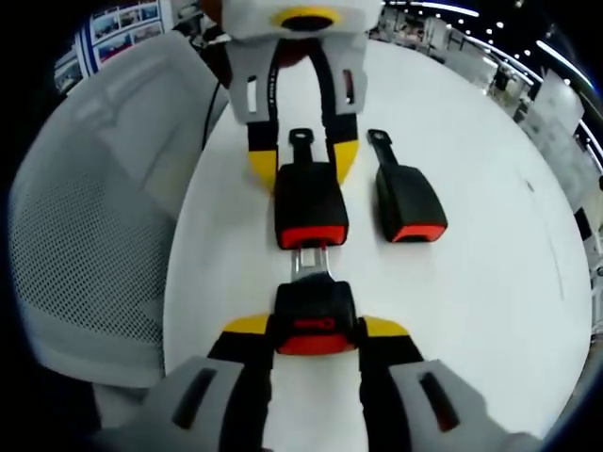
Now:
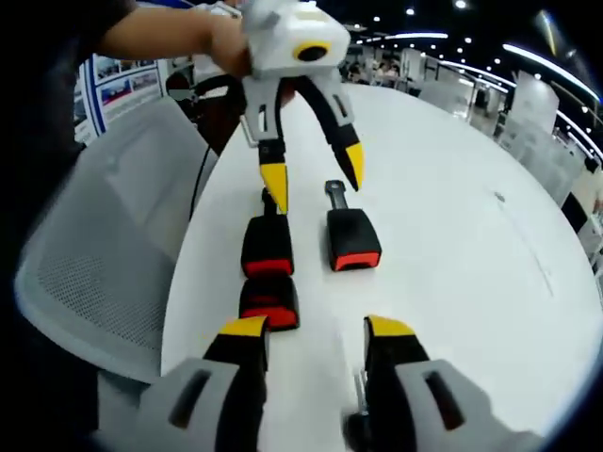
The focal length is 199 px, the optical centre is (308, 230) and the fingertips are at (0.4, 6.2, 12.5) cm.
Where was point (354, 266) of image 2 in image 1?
[413, 239]
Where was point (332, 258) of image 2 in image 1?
[390, 227]
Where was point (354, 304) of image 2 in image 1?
[410, 285]
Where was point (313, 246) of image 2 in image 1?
[363, 208]
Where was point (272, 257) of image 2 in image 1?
[317, 222]
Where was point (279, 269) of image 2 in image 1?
[326, 238]
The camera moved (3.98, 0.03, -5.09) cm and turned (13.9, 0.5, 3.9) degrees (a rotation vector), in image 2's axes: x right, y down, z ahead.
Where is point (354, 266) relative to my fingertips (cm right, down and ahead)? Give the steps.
In image 1: (413, 239)
Lens distortion: too large to triangulate
Depth: about 19.4 cm
Right of the camera: about 4.7 cm
Down from the camera: about 3.7 cm
Offset = (right, down, depth) - fingertips = (4.7, 3.7, 19.4) - (0.4, 6.2, 12.5) = (4.3, -2.5, 6.9) cm
Between the fingers? no
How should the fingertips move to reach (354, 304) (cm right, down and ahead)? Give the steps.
In image 1: (410, 285)
Lens distortion: too large to triangulate
Depth: about 17.4 cm
Right of the camera: about 4.4 cm
Down from the camera: about 7.0 cm
Offset = (right, down, depth) - fingertips = (4.4, 7.0, 17.4) - (0.4, 6.2, 12.5) = (4.0, 0.8, 4.9) cm
Between the fingers? no
